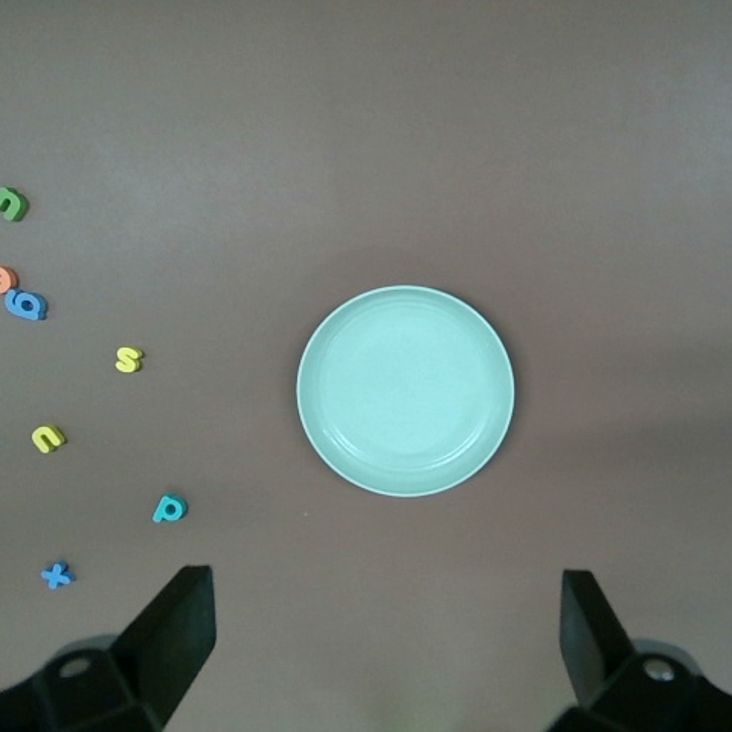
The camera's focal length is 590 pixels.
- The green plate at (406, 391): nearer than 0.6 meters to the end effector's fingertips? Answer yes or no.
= Yes.
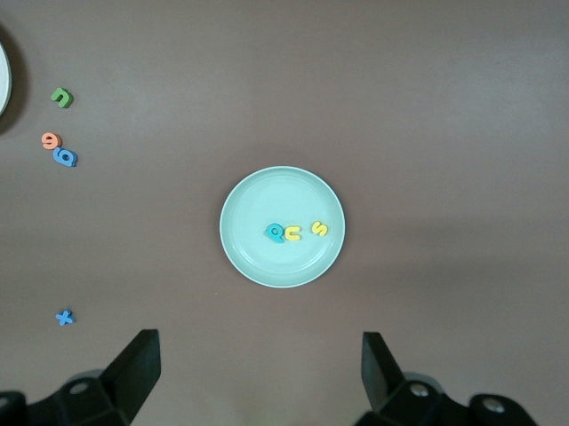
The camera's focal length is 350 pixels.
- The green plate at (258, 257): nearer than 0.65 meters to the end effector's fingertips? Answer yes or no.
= Yes.
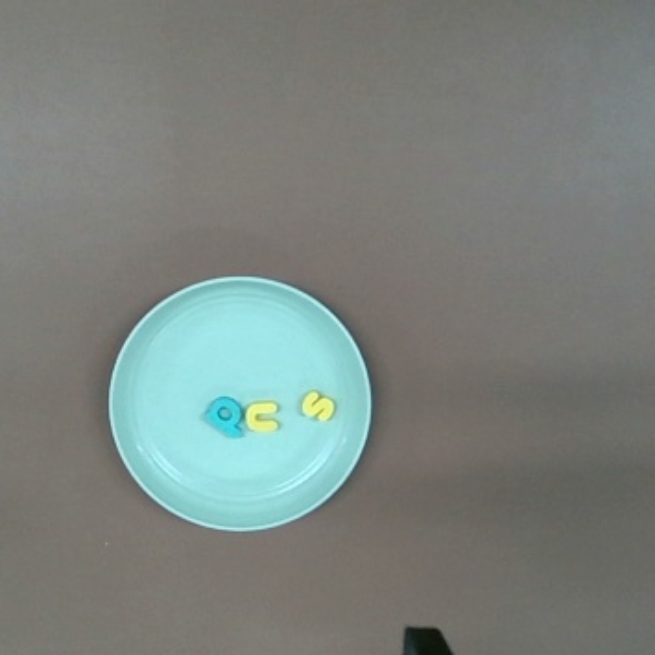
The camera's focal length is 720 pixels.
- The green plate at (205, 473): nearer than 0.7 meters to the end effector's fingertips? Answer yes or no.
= Yes.
